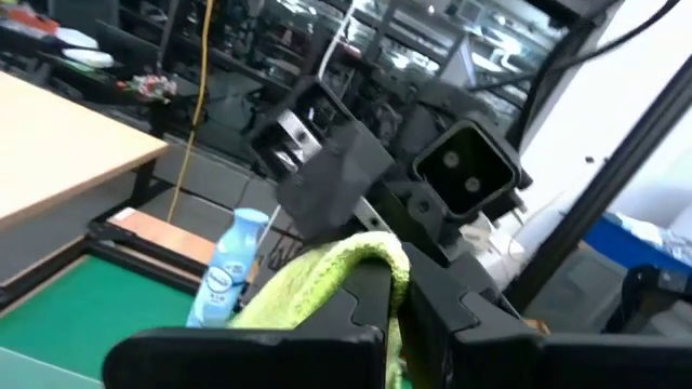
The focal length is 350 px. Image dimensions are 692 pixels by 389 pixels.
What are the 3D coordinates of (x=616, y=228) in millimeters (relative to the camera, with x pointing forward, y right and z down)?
(2011, 1554, 177)

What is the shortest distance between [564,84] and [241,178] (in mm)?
2943

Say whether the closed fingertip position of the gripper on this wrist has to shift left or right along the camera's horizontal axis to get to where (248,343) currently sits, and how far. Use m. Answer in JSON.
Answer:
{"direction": "left", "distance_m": 0.020}

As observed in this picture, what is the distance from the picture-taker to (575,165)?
2.740 metres

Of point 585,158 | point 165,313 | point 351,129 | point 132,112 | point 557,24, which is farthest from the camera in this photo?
point 557,24

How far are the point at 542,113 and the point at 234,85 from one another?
2.736m

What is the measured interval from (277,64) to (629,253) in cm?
288.3

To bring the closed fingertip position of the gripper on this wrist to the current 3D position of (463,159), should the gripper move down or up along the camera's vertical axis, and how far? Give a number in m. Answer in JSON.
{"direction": "up", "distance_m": 0.041}

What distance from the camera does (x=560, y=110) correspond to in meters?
2.941

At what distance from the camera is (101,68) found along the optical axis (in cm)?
168.6

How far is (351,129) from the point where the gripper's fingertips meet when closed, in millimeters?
82

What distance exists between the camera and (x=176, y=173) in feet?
8.690

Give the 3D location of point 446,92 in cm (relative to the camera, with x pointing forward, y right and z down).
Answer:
(25.1, 6.9, -7.6)

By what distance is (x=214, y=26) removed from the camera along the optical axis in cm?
290.4

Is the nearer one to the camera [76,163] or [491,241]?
[76,163]

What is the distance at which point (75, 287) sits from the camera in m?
0.532

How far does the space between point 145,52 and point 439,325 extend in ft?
7.447

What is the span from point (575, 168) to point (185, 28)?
3.302 metres

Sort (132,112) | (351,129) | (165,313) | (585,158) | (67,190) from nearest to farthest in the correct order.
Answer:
(351,129) < (165,313) < (67,190) < (132,112) < (585,158)

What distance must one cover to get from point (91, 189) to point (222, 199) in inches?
79.38

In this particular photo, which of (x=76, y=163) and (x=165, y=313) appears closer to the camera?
(x=165, y=313)

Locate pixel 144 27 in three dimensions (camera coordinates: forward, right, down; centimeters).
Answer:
(272.2, -161.0, -134.2)

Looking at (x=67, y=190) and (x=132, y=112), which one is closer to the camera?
(x=67, y=190)

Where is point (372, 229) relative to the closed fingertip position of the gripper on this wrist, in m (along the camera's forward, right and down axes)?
(0.075, 0.002, -0.003)

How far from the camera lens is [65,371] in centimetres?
36.3

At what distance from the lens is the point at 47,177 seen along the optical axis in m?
0.689

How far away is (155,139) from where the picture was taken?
1.060 m
